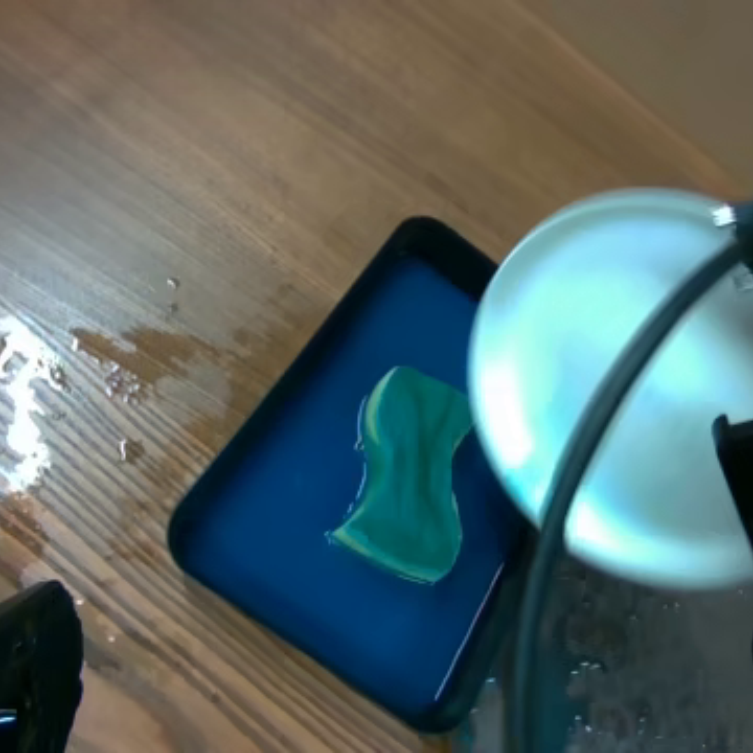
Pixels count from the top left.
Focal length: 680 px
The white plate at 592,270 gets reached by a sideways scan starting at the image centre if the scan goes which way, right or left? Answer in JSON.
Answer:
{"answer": "right"}
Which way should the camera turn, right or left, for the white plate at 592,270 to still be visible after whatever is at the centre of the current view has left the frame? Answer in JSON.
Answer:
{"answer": "right"}
